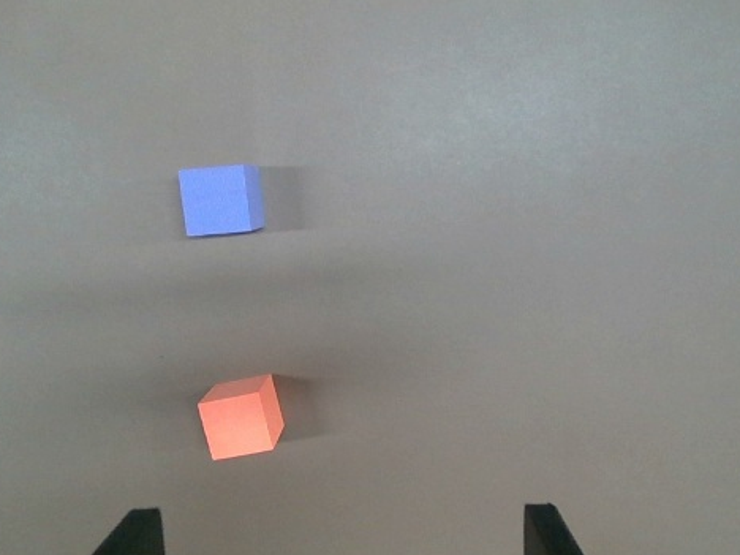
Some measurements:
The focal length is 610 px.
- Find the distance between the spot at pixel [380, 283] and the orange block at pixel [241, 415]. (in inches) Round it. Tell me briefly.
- Roughly 7 inches.
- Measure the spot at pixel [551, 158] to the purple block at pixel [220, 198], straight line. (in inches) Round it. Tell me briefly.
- About 12 inches.
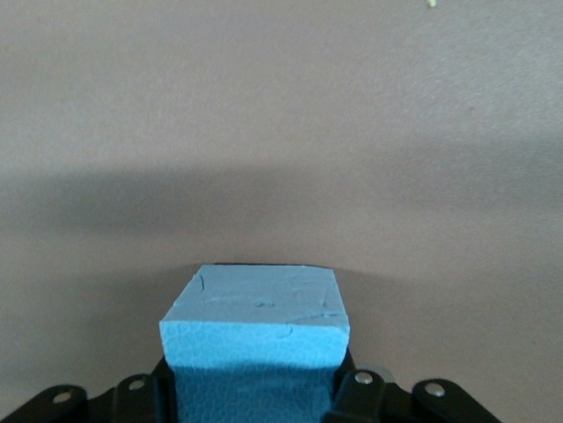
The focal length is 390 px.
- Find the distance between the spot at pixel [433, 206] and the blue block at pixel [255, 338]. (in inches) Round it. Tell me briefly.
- Roughly 4 inches.
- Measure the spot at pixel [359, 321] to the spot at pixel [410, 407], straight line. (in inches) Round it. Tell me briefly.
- About 3 inches.
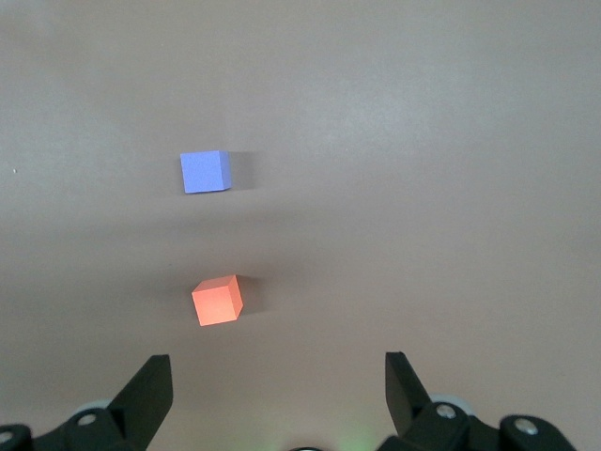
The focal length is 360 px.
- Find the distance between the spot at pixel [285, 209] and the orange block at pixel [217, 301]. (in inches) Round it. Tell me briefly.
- Roughly 7 inches.
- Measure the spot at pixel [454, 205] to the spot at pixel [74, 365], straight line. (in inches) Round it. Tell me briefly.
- About 30 inches.
